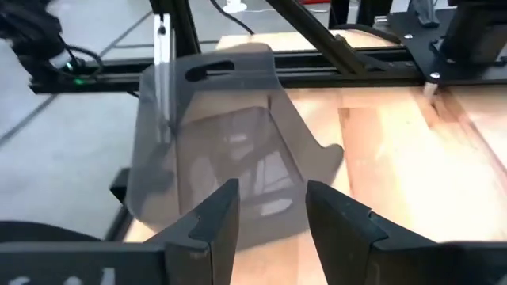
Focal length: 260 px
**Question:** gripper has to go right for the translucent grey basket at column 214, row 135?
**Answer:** No.

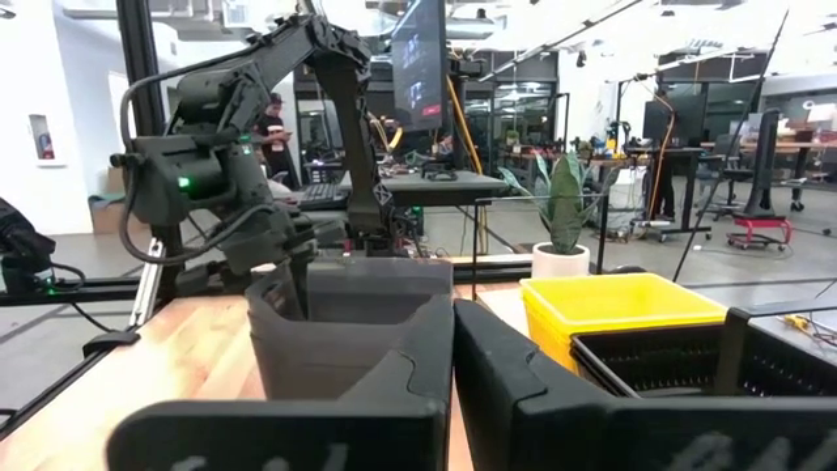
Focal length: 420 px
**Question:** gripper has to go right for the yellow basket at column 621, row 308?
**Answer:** Yes.

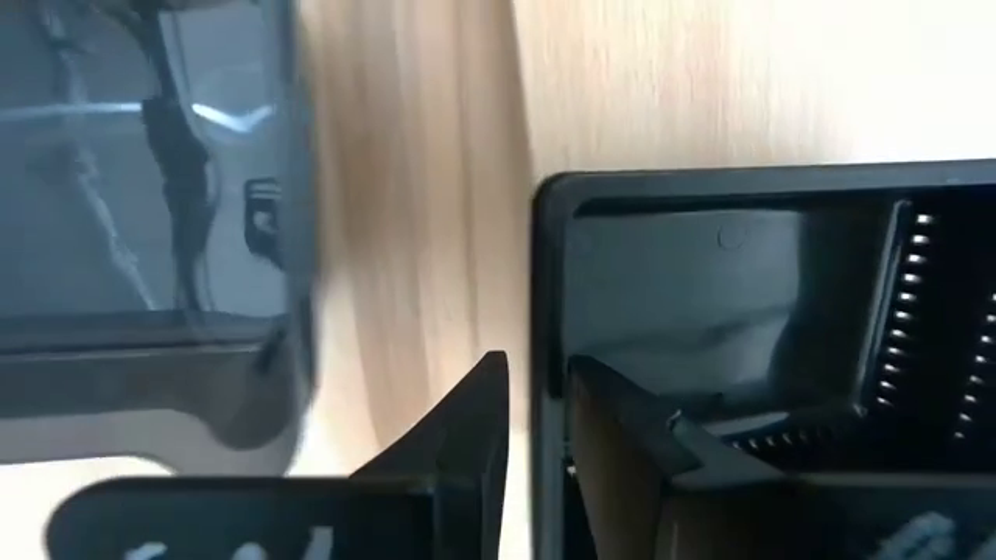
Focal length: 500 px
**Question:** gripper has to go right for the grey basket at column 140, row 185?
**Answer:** No.

